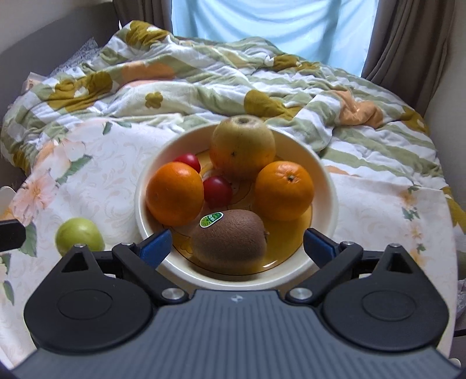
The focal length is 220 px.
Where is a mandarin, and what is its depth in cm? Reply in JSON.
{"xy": [175, 188], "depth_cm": 17.7}
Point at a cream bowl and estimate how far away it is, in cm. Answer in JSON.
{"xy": [177, 269], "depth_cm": 14.9}
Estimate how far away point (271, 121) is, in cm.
53.8
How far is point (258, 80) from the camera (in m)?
0.79
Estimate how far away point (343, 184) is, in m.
0.26
